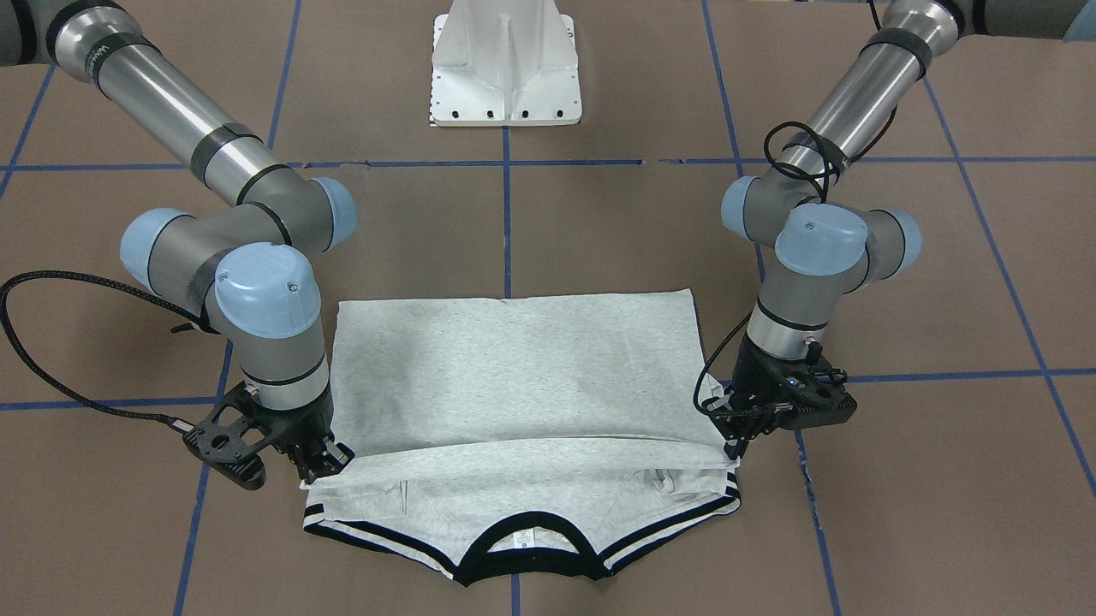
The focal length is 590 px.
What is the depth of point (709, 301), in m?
0.910
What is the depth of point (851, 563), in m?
0.757
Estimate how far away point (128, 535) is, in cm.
73.8
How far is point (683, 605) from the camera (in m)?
0.730
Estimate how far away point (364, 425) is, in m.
0.784
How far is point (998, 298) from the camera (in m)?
0.930
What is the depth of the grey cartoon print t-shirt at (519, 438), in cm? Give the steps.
Edge pixels: (513, 295), (525, 581)
True span ≈ 38.5 cm
Span in pixels = √((525 − 513)² + (581 − 295)²) = 286 px
Distance from the camera = focal length × true span ÷ span in pixels = 590 × 38.5 ÷ 286 = 79.4 cm
